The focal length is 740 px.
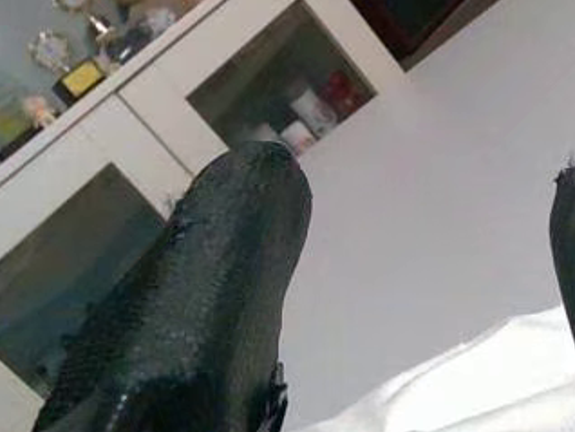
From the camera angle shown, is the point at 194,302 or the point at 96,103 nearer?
the point at 194,302

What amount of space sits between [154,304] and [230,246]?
0.01m

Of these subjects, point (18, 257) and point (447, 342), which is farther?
point (18, 257)

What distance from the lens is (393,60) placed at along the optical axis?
1.08 m

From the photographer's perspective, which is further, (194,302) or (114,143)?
(114,143)

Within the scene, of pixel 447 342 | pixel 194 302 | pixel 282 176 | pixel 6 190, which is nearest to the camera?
pixel 194 302

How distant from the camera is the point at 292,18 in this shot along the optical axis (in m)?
1.04

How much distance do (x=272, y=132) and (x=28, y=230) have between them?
370 mm

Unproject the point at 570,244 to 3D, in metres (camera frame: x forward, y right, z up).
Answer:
(0.094, 0.037, -0.004)

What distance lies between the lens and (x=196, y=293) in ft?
0.22

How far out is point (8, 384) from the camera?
884mm

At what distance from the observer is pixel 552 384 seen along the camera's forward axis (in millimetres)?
224

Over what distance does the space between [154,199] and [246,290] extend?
0.89 m

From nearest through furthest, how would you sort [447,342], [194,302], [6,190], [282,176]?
[194,302] → [282,176] → [447,342] → [6,190]

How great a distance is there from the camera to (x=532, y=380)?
0.762 ft

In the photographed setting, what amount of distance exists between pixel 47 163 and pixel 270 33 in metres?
0.35

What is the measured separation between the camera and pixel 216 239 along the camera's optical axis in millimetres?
74

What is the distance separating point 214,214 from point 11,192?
0.87 m

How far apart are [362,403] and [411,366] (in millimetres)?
25

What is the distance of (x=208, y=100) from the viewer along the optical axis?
1.00 meters

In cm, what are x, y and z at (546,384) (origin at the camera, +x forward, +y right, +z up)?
(22.6, 8.1, -5.2)

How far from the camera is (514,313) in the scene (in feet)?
0.92

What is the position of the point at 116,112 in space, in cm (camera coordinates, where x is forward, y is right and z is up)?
(92.9, -21.1, 12.9)
